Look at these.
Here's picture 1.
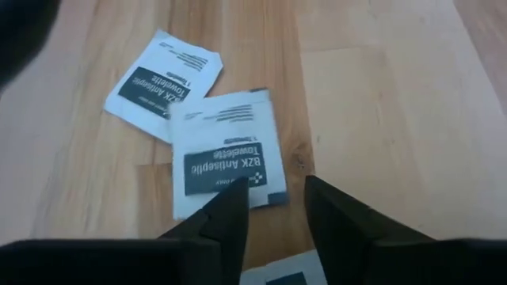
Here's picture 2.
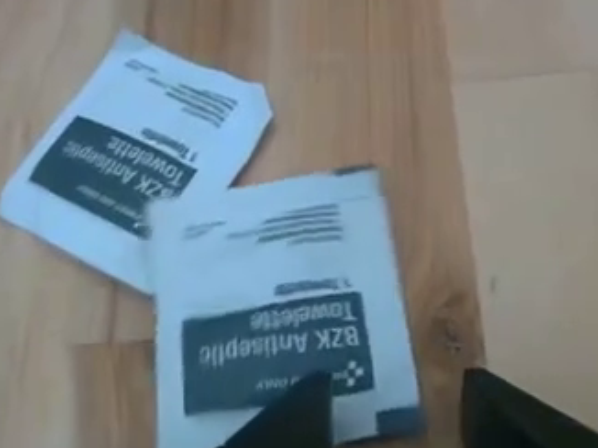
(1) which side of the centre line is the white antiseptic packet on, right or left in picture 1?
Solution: Left
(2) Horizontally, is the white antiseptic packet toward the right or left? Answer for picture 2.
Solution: Left
